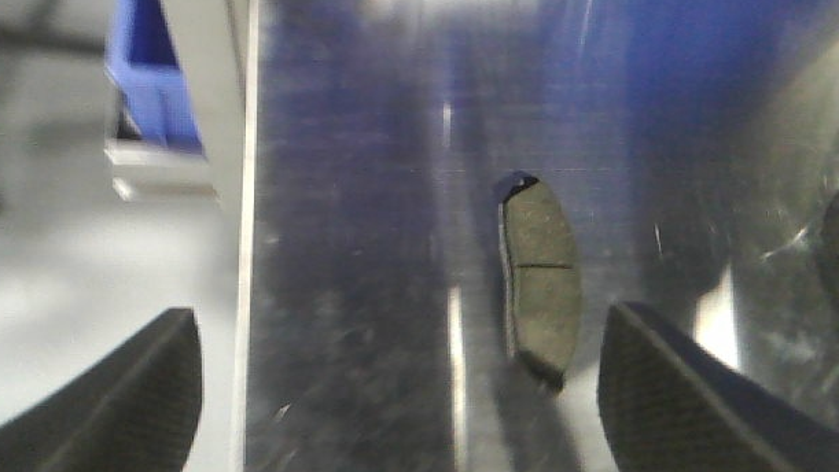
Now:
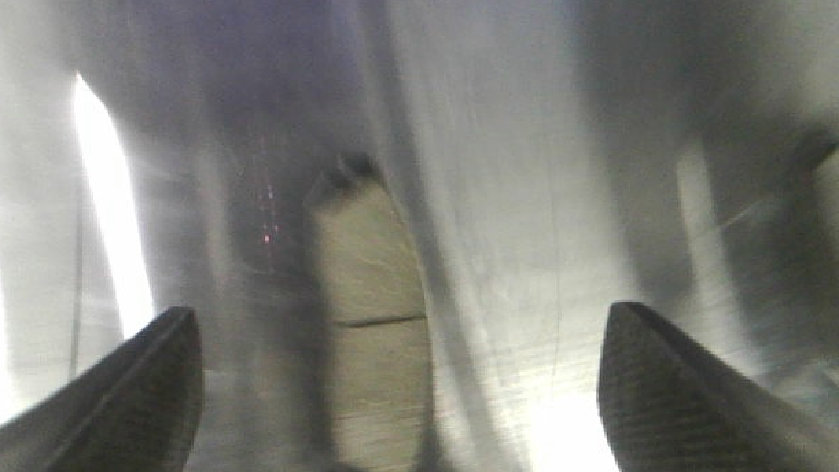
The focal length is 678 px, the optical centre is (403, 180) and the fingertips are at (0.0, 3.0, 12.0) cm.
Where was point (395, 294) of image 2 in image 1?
[555, 250]
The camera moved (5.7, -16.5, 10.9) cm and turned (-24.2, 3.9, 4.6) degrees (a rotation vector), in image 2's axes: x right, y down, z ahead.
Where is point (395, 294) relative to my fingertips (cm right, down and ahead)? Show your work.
Same point in image 1: (555, 250)
Lens distortion: small
With the camera's turn undone = (555, 250) rotated by (24.2, -3.9, -4.6) degrees = (506, -54)
Parallax in y = -54 − 294 = -348 px
Pixels from centre = -54 − 180 = -234 px
Depth = (focal length × move down − pixels from centre × move ahead) / parallax = (678 × (-16.5) − (-234) × 10.9) / (-348) = (-11187 − (-2550.6)) / (-348) = -8636.4 / (-348) = 24.8 cm
Right of the camera = (x − centre x) × depth / focal length = (395 − 403) × 24.8 / 678 = -0.3 cm
Down from the camera = (y − centre y) × depth / focal length = (294 − 180) × 24.8 / 678 = 4.2 cm
From the fingertips = (right, down, depth) − fingertips = (-0.3, 4.2, 24.8) − (0.0, 3.0, 12.0) = (-0.3, 1.2, 12.8) cm
Would the fingertips close on that exact spot? no
